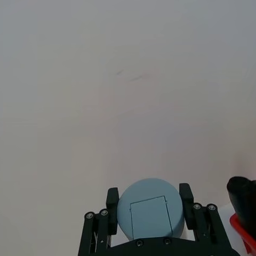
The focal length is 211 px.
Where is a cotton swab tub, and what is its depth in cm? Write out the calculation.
Location: (150, 216)
Edge pixels: (117, 210), (182, 207)
Apparent size = √((182 - 117)² + (210 - 207)²) = 65 px
Actual size ≈ 5.1 cm
Depth = focal length × actual size / apparent size = 211 × 5.1 / 65 = 16.6 cm
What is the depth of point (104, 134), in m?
0.387
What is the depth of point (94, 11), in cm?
33.5
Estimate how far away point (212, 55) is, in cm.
39.6
